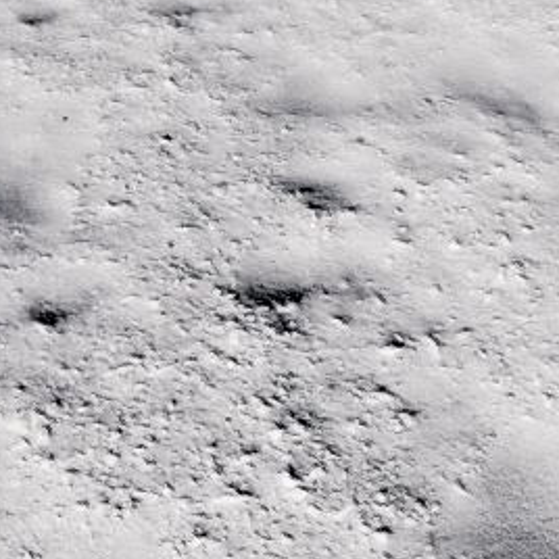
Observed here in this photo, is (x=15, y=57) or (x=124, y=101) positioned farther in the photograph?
(x=15, y=57)

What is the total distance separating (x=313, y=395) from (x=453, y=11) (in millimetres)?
4985

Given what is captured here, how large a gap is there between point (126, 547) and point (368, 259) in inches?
94.9

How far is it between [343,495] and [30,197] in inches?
132

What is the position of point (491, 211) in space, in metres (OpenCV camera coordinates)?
(1.54, -0.46, 4.83)

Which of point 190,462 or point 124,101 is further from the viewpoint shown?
point 124,101

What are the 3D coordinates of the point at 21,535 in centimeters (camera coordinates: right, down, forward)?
(-124, 125, 318)

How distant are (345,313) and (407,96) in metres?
2.63

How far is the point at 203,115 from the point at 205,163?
68 centimetres

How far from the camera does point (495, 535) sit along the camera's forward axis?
118 inches

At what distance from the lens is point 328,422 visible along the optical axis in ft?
11.7

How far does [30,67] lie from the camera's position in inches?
263

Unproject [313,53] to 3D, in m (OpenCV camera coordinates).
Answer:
(0.36, -2.02, 6.65)

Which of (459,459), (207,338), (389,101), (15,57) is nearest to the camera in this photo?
(459,459)

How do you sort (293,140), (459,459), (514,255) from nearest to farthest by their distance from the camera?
(459,459)
(514,255)
(293,140)

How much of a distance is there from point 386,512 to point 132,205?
300cm

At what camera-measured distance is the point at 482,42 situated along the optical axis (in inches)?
261

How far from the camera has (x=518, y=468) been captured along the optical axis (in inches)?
129

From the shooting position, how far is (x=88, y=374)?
3931mm

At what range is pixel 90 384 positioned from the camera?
387 centimetres

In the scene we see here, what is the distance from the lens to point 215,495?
3.27m

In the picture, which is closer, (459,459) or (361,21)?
(459,459)

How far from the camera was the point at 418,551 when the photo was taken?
2.96 meters
